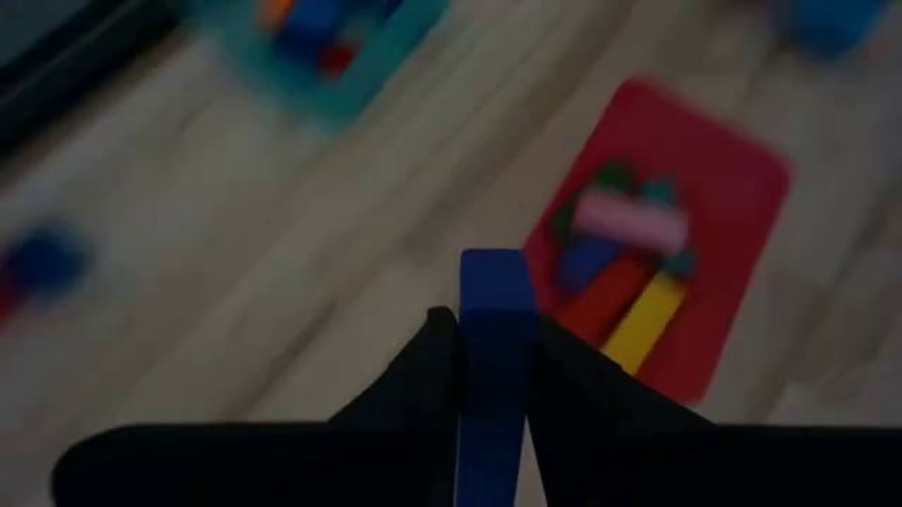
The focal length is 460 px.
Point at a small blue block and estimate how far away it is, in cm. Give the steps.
Pixel: (594, 252)
Endpoints: (560, 286), (605, 238)
Size in pixels = √((605 − 560)² + (286 − 238)²) = 66 px
Actual size ≈ 4.7 cm
Distance = focal length × actual size / size in pixels = 460 × 4.7 / 66 = 32.8 cm
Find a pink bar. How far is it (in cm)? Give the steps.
Pixel: (646, 226)
Endpoints: (576, 207), (687, 236)
Size in pixels = √((687 − 576)² + (236 − 207)²) = 115 px
Actual size ≈ 7.8 cm
Distance = focal length × actual size / size in pixels = 460 × 7.8 / 115 = 31.2 cm
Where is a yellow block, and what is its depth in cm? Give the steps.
Pixel: (627, 347)
Endpoints: (630, 310), (661, 332)
Size in pixels = √((661 − 630)² + (332 − 310)²) = 38 px
Actual size ≈ 2.5 cm
Distance = focal length × actual size / size in pixels = 460 × 2.5 / 38 = 30.3 cm
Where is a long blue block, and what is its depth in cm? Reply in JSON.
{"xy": [499, 314], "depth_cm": 8.5}
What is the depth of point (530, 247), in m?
0.33
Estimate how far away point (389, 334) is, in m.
0.30
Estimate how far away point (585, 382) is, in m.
0.07
